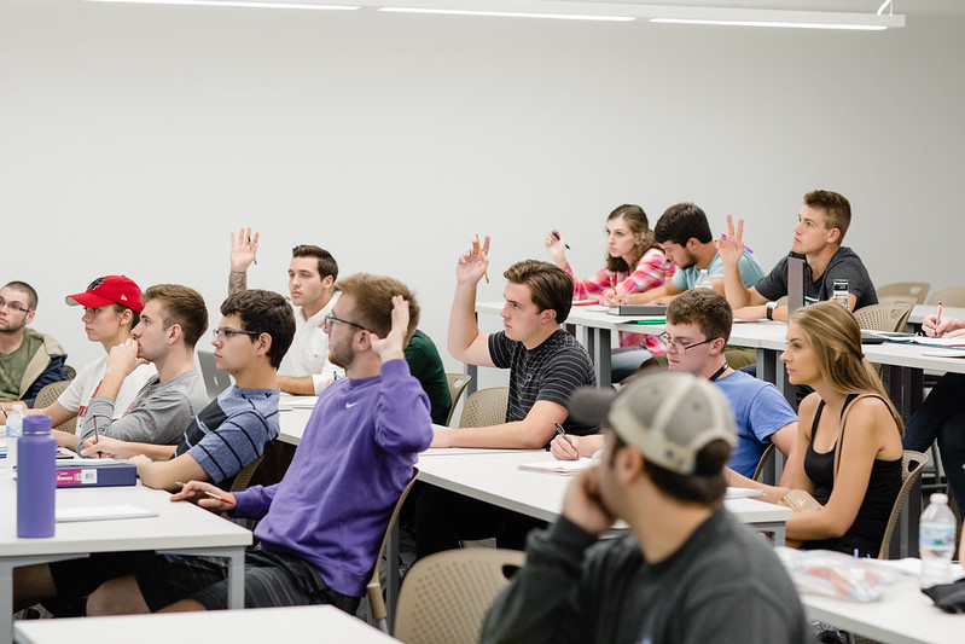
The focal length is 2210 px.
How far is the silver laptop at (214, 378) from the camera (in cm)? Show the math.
Opposite edges: (200, 350), (215, 397)
Real size ≈ 21.7 cm
Apparent size = √((215 − 200)² + (397 − 350)²) = 49 px
Distance from the camera = focal length × real size / apparent size = 2210 × 21.7 / 49 = 978.7 cm
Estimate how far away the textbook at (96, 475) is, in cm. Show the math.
Opposite edges: (55, 474), (136, 472)
Real size ≈ 20.1 cm
Apparent size = √((136 − 55)² + (474 − 472)²) = 81 px
Distance from the camera = focal length × real size / apparent size = 2210 × 20.1 / 81 = 548.4 cm
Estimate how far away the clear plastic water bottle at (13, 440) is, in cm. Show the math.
Opposite edges: (19, 403), (8, 471)
Real size ≈ 18.6 cm
Apparent size = √((19 − 8)² + (471 − 403)²) = 69 px
Distance from the camera = focal length × real size / apparent size = 2210 × 18.6 / 69 = 595.7 cm
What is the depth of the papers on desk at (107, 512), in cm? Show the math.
Opposite edges: (55, 517), (156, 512)
Real size ≈ 21.9 cm
Apparent size = √((156 − 55)² + (517 − 512)²) = 101 px
Distance from the camera = focal length × real size / apparent size = 2210 × 21.9 / 101 = 479.2 cm
